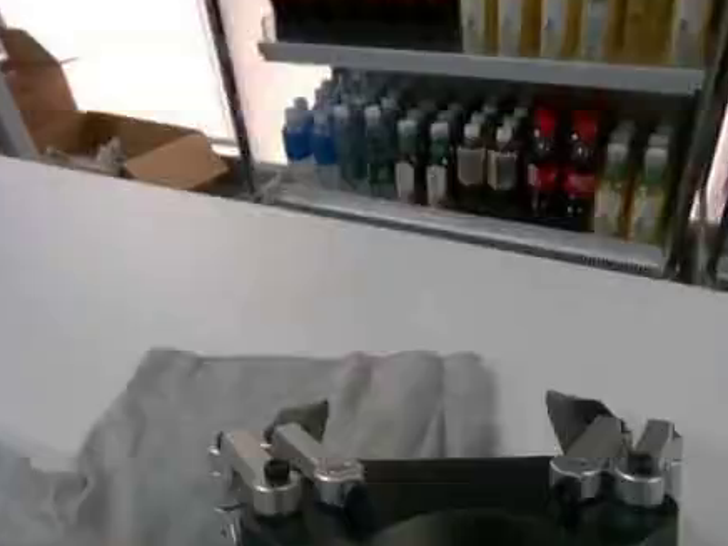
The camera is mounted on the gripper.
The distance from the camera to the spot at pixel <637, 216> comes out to 99 cm.
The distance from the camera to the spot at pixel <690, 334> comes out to 27 cm.
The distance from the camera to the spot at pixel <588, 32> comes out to 90 cm.
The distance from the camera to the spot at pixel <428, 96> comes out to 129 cm.
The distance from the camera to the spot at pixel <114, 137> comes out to 243 cm.
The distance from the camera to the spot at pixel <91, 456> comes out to 25 cm.
